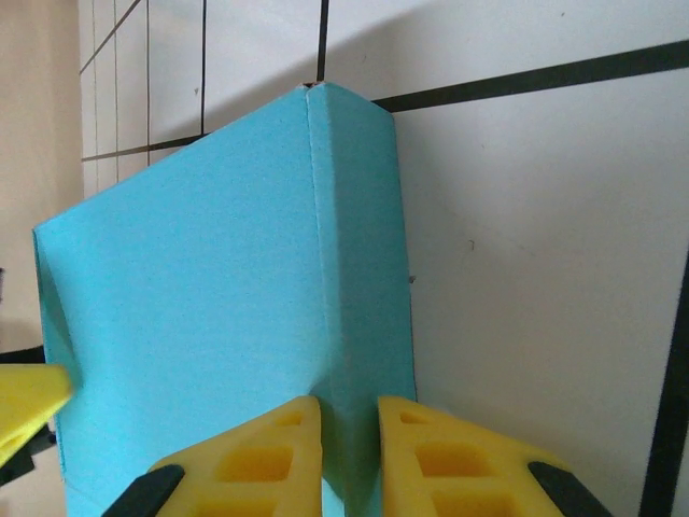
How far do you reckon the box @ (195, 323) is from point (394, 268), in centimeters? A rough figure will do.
I get 6 cm.
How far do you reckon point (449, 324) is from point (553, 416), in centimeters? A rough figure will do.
I get 3 cm.
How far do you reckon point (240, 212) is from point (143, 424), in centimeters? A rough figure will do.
I get 10 cm.
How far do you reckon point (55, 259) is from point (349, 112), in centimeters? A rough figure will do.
I get 18 cm.
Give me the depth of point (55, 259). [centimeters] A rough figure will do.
Roughly 20 cm.
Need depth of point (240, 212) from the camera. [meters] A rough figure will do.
Somewhere near 0.11 m.
